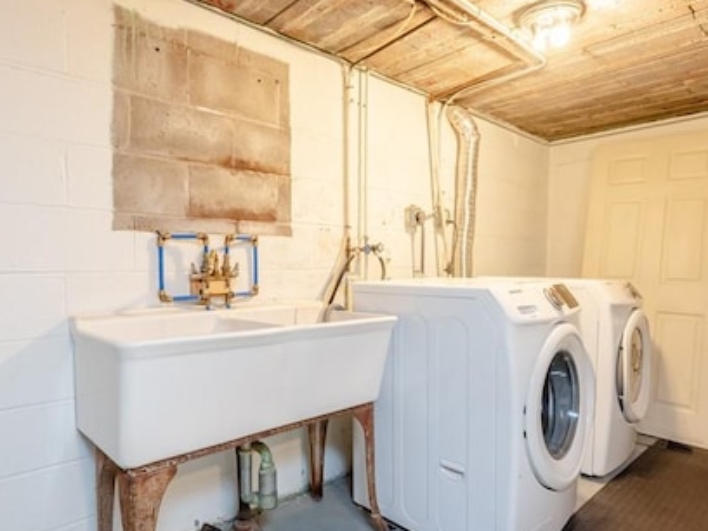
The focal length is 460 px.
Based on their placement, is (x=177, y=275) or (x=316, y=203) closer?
(x=177, y=275)

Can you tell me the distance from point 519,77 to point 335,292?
5.23ft

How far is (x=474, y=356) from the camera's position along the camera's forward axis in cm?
170

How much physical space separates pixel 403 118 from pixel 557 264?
2082 millimetres

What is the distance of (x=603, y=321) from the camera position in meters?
2.40

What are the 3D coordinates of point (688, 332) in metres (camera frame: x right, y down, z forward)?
(2.12, 0.43, 3.08)

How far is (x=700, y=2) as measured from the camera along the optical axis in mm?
1968

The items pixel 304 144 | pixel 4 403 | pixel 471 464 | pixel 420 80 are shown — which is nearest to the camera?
pixel 4 403

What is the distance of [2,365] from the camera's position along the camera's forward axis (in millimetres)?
1394

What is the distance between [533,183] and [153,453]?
3.54m

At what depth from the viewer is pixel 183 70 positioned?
1791mm

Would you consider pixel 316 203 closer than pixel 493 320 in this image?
No

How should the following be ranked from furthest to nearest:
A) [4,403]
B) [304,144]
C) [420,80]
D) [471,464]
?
[420,80], [304,144], [471,464], [4,403]

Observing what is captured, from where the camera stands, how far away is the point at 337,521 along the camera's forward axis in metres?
2.04

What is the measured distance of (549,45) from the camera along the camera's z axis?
90.2 inches

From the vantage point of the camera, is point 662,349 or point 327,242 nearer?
point 327,242

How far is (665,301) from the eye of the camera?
319 cm

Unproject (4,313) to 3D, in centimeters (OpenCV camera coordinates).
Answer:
(-111, 15, 140)

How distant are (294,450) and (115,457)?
1112 millimetres

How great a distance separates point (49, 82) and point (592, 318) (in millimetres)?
2564

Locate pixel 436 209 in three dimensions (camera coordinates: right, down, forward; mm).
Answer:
(516, -359, 2988)

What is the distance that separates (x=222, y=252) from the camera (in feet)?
6.38

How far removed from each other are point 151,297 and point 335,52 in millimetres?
1514
